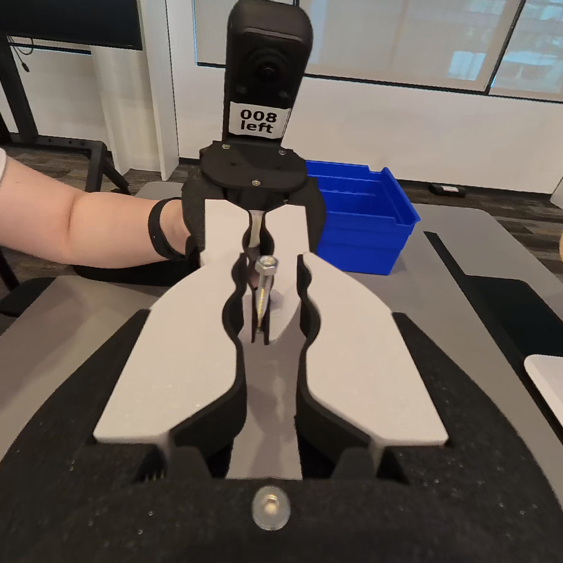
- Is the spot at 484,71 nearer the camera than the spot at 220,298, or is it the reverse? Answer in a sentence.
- Of the spot at 484,71 and the spot at 220,298, the lower depth value goes to the spot at 220,298.
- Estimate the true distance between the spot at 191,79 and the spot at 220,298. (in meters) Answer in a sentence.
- A straight line from the spot at 191,79 to the spot at 220,298 would be 2.91 m long.
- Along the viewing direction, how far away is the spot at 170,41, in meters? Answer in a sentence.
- Relative to the camera, the spot at 170,41 sits at a depth of 2.33 m.
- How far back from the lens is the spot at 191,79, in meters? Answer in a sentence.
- The distance between the lens and the spot at 191,79 is 2.48 m.
